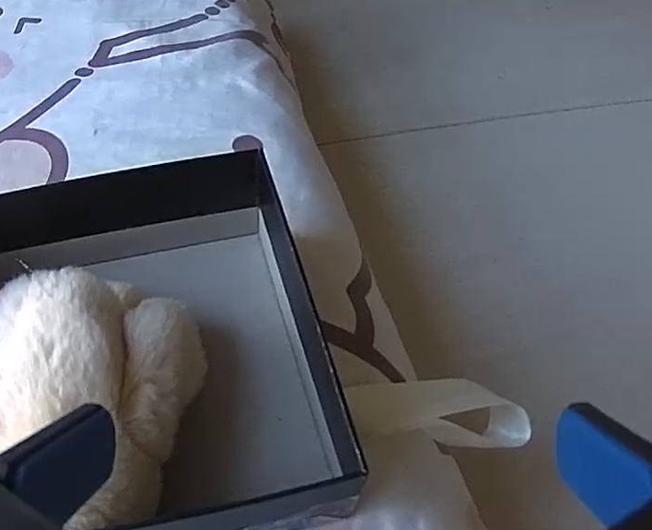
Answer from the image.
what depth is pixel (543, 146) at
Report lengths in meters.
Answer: 0.723 m.
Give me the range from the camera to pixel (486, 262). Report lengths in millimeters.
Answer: 625 mm.
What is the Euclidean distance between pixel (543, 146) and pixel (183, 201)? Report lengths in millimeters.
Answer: 491 mm.
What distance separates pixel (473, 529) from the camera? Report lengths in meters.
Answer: 0.316 m.
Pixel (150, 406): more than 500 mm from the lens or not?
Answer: Nope.
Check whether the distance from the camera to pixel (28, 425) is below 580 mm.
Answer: Yep.
